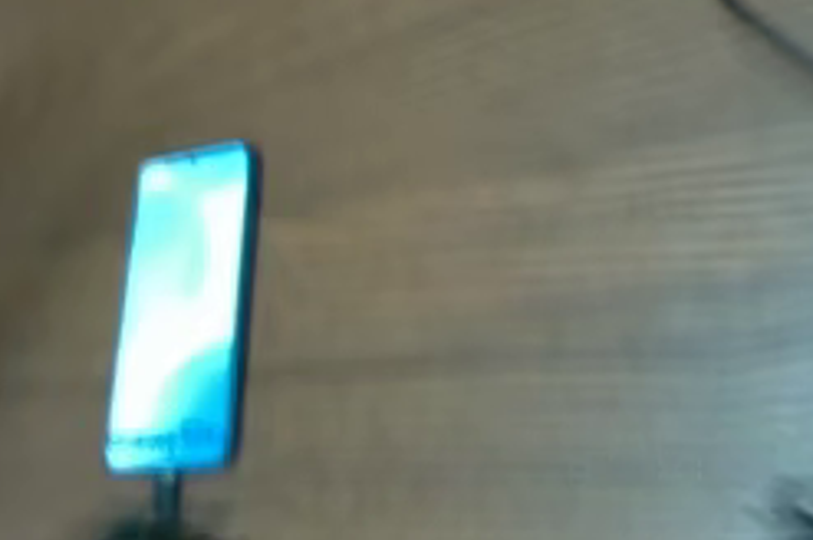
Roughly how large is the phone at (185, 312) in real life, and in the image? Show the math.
True span: about 16.1 cm
Edges: (167, 471), (205, 147)
Apparent span = sqrt((205 - 167)^2 + (471 - 147)^2) = 326 px
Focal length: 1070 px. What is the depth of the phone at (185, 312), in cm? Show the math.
Distance = focal length * true span / apparent span = 1070 * 16.1 / 326 = 52.8 cm
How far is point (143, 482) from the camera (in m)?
0.508
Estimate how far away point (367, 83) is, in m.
0.531
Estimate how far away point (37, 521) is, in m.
0.527
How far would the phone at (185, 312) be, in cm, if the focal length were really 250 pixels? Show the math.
Distance = focal length * true span / apparent span = 250 * 16.1 / 326 = 12.3 cm
